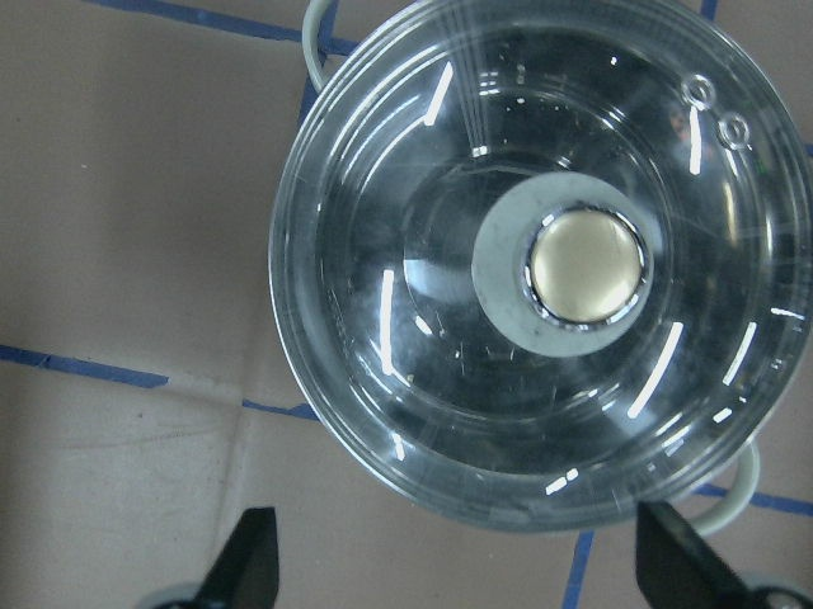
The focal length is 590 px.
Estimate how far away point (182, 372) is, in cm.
39.2
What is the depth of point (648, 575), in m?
0.14
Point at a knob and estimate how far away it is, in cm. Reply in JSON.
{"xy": [586, 264], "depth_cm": 19.7}
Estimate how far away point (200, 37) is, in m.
0.38
